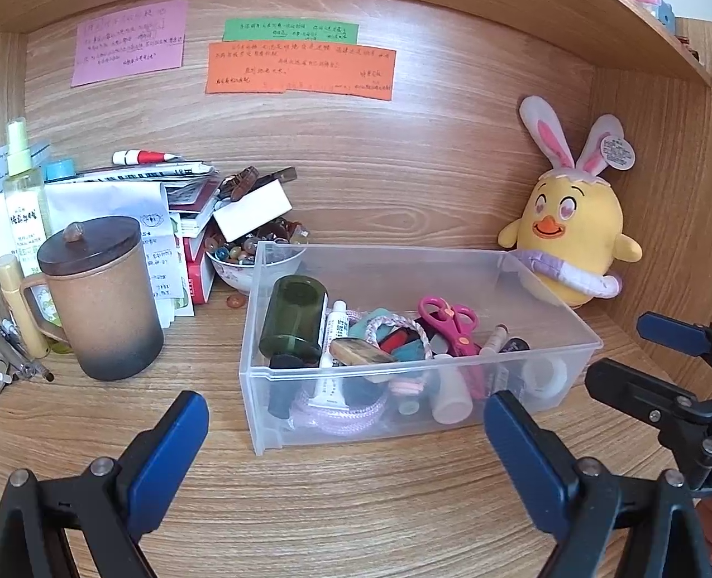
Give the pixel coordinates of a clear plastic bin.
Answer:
[559, 328]

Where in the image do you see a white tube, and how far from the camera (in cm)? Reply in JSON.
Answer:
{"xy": [332, 332], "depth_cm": 22.8}

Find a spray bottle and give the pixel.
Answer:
(26, 188)

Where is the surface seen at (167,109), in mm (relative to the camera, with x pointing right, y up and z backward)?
(-208, 204, -303)

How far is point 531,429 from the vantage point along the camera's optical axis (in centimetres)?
8.1

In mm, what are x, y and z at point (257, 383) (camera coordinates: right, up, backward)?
(-49, -47, -163)

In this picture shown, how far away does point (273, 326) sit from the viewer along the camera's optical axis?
212mm

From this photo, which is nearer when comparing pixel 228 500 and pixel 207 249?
pixel 228 500

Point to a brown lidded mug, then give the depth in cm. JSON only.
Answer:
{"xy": [102, 293], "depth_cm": 19.0}

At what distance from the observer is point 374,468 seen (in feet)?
0.655

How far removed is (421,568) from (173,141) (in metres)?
0.444

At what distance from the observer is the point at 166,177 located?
24.2 centimetres

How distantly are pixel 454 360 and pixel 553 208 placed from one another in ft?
0.941

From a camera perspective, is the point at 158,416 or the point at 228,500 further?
the point at 158,416

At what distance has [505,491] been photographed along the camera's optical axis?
0.184 meters

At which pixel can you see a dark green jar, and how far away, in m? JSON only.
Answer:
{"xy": [291, 322], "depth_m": 0.215}

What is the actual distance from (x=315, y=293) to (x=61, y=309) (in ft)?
0.641

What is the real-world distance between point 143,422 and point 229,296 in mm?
179

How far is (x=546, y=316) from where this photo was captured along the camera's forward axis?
0.280m

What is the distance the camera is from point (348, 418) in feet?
0.653

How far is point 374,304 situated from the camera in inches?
13.74

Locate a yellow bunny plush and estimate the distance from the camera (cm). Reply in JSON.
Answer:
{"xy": [569, 239], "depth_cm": 33.9}

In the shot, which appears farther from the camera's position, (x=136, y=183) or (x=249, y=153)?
(x=249, y=153)
